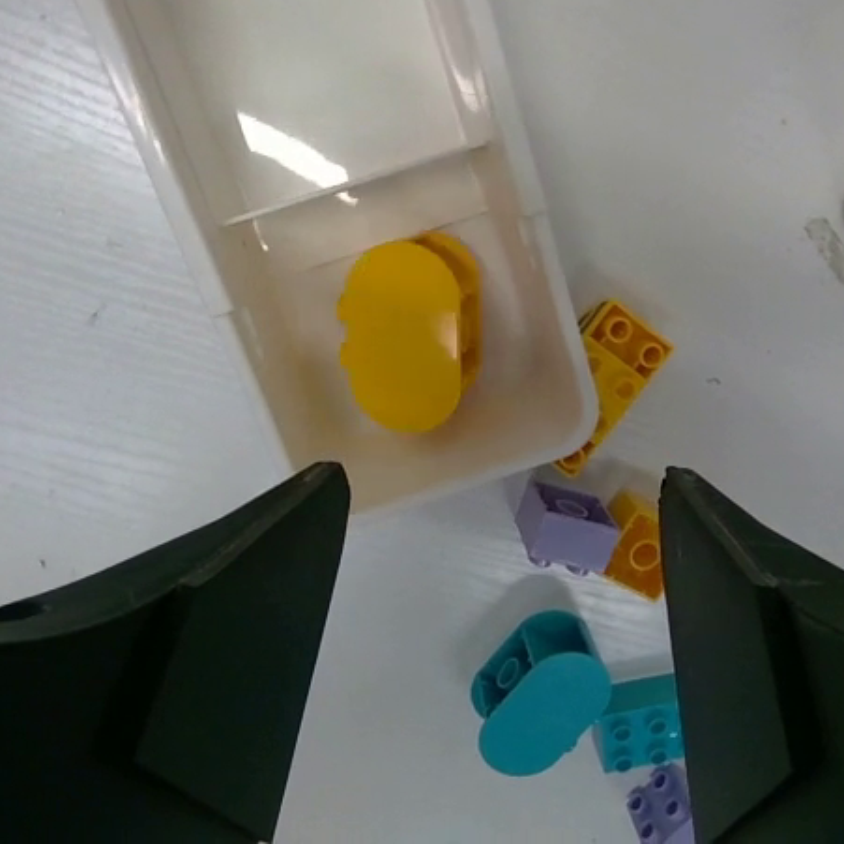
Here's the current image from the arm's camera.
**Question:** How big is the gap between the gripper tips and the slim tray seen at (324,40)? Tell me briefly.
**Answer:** 174 millimetres.

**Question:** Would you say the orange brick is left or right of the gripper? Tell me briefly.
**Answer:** Easy: left.

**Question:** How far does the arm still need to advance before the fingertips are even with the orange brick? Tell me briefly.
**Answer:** 86 millimetres more.

